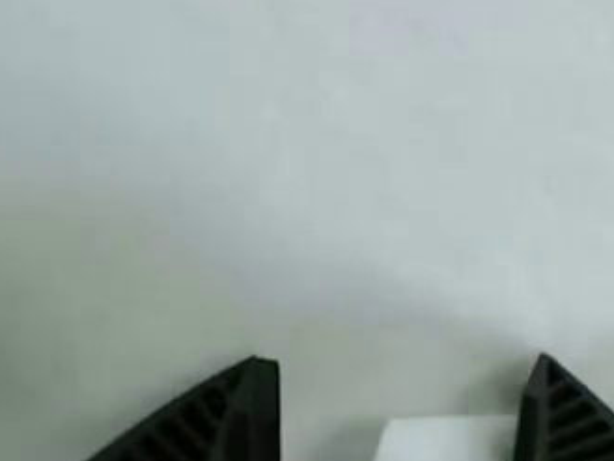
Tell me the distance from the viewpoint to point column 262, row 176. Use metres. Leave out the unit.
0.119
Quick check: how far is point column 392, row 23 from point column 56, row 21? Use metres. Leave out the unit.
0.044
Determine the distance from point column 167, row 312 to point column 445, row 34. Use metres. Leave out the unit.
0.057
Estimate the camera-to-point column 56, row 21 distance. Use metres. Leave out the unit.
0.112
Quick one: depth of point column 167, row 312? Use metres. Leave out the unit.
0.127
